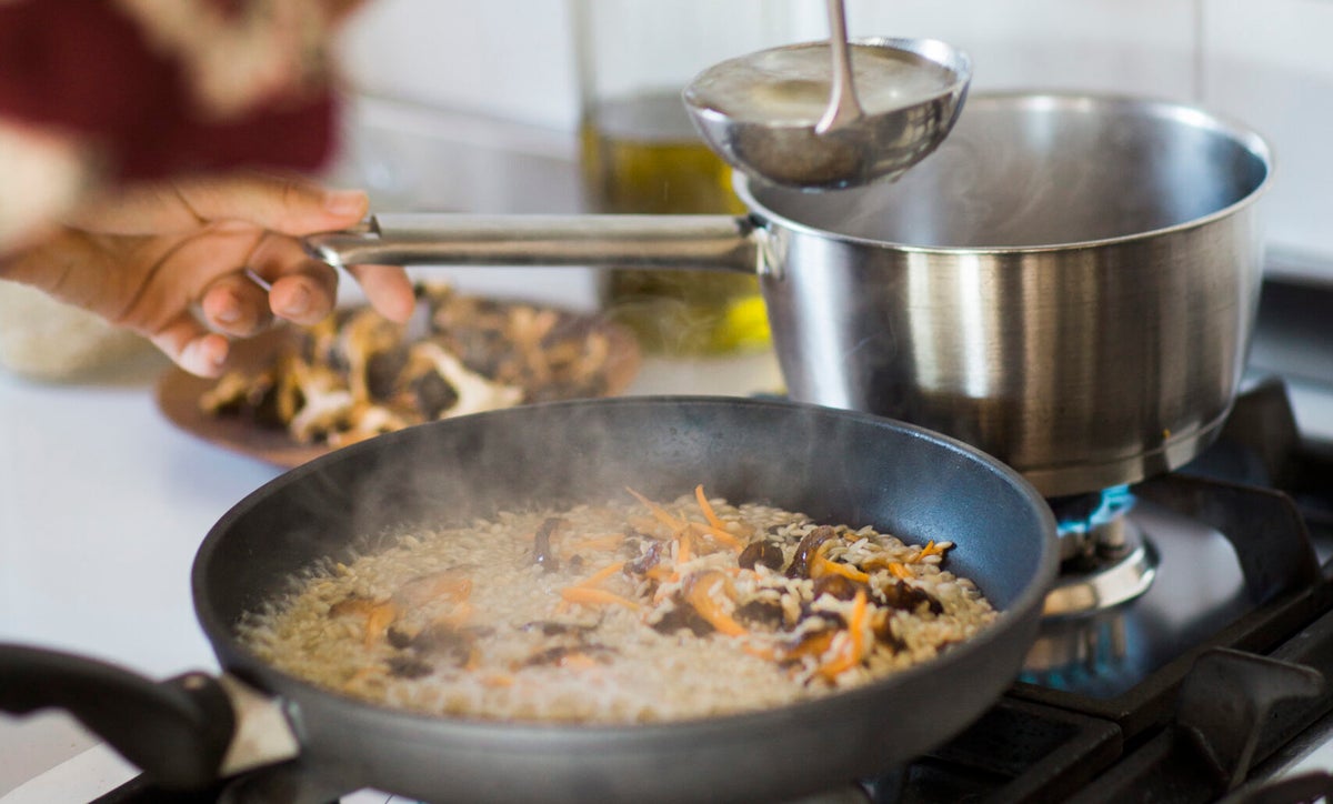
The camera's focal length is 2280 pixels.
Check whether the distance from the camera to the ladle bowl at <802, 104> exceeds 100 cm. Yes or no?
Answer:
No
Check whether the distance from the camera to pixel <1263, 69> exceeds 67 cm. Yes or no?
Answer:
Yes
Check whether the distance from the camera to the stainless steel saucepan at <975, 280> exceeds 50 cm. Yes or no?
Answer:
Yes
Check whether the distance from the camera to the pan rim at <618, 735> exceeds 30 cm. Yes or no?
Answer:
Yes
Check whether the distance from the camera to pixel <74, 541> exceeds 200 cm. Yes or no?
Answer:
No
